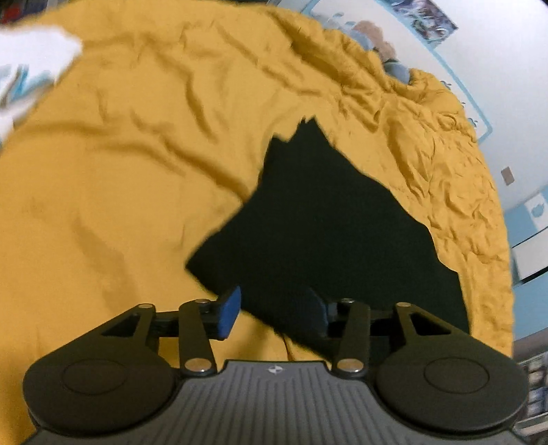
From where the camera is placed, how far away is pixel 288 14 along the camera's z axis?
26.31 inches

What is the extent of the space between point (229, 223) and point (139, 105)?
0.17m

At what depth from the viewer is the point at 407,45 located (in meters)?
1.27

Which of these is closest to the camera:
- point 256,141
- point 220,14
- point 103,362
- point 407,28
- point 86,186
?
point 103,362

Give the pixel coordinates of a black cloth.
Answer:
(328, 233)

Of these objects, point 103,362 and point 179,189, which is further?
point 179,189

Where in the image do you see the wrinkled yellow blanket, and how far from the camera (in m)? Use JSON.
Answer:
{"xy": [117, 190], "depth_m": 0.183}

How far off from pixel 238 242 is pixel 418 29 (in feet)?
6.33

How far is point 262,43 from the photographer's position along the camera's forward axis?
1.674 ft

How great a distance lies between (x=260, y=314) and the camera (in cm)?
19.8

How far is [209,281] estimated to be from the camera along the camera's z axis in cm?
18.5

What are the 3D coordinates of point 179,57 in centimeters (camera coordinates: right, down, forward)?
(-14.3, -25.3, 31.5)

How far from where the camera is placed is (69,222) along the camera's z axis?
0.478 feet

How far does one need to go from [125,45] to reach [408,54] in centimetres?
176.9

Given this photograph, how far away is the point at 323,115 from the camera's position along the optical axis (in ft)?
1.57

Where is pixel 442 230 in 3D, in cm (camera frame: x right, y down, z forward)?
(44.4, 1.7, 57.6)

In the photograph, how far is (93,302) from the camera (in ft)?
0.44

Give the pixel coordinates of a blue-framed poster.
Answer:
[426, 21]

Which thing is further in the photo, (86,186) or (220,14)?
(220,14)

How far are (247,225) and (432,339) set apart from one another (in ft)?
0.62
